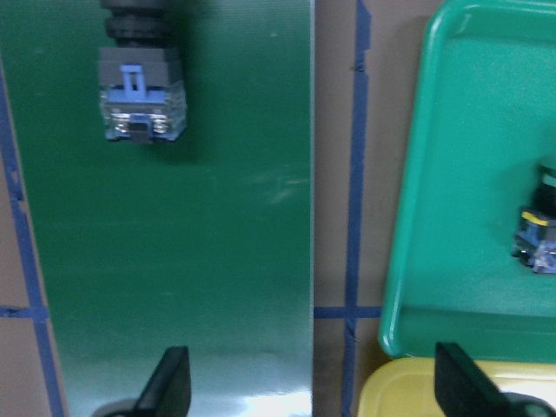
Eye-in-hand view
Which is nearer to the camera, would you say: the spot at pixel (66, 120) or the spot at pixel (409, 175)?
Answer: The spot at pixel (66, 120).
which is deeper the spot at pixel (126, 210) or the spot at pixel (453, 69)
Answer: The spot at pixel (453, 69).
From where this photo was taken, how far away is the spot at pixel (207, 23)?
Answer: Approximately 18.9cm.
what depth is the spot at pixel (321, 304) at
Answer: Approximately 30.8cm.
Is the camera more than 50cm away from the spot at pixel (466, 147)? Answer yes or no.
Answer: No.
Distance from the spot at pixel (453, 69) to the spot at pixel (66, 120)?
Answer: Approximately 23.1cm.
